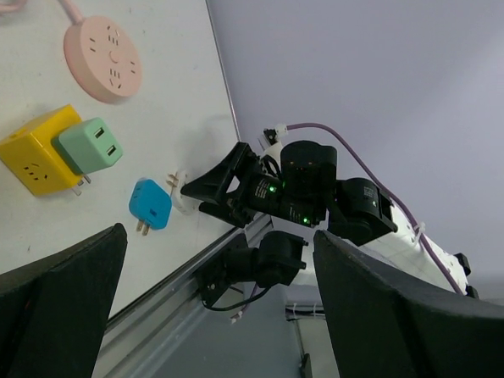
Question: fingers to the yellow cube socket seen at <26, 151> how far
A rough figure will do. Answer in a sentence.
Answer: The gap is 23 cm.

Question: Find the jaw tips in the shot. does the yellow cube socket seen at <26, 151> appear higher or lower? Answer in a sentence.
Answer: The yellow cube socket seen at <26, 151> is higher in the shot.

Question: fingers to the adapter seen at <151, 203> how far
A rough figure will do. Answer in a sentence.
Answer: The gap is 33 cm.

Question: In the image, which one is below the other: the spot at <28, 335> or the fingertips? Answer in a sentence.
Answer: The spot at <28, 335> appears below the fingertips in the image.

